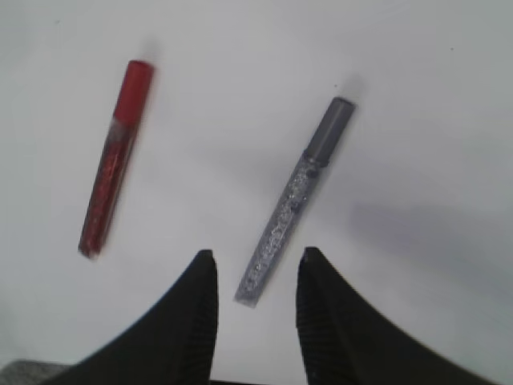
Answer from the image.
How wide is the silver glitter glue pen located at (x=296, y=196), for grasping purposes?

Approx. 1.4 centimeters

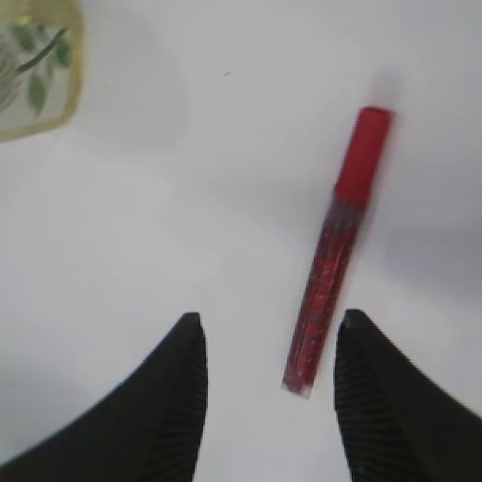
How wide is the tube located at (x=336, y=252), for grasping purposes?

Approx. 1.4 centimeters

